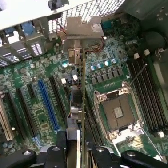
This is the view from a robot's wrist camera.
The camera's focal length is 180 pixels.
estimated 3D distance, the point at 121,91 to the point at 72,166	22 cm.
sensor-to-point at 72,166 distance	13 cm.
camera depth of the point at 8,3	31 cm.
